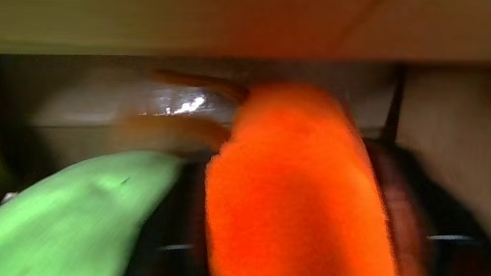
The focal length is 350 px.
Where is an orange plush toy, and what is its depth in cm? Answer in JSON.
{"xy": [300, 240], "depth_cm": 6.9}
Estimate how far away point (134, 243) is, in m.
0.069
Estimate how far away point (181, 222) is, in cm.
7.3
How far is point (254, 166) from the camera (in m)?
0.079
